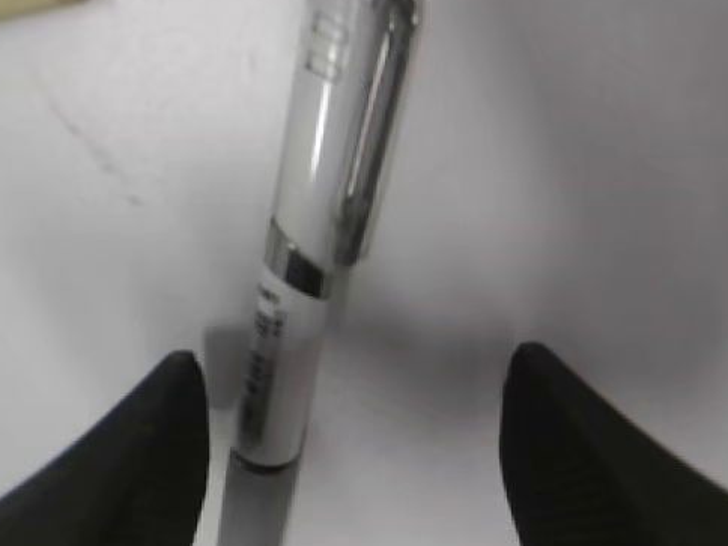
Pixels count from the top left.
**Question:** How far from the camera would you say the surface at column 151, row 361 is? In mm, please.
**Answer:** 126 mm

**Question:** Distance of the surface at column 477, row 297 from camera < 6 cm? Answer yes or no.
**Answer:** No

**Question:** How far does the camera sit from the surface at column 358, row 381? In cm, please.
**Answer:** 13 cm

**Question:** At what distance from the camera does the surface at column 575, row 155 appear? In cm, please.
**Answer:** 11 cm

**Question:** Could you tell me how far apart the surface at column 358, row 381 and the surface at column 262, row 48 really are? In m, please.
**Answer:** 0.06 m

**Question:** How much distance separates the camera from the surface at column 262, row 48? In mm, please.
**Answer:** 107 mm

